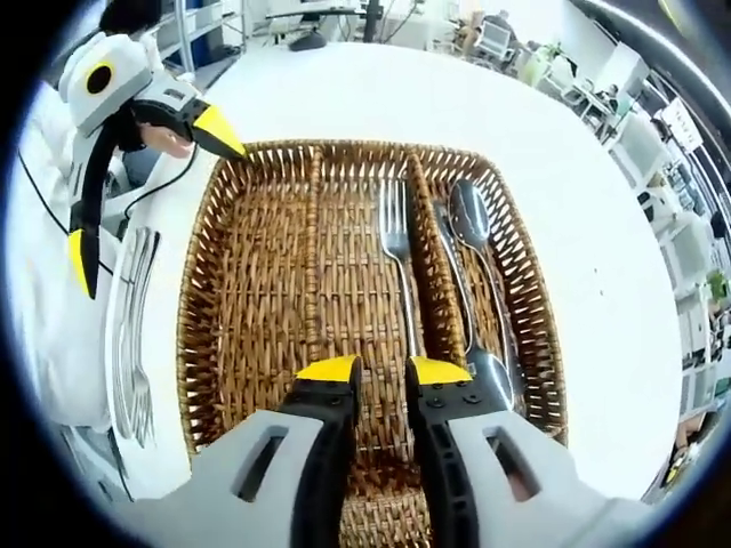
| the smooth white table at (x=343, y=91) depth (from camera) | 310 mm. |
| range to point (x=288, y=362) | 144 mm. |
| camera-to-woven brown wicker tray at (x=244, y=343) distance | 142 mm. |
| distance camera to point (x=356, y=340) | 157 mm. |
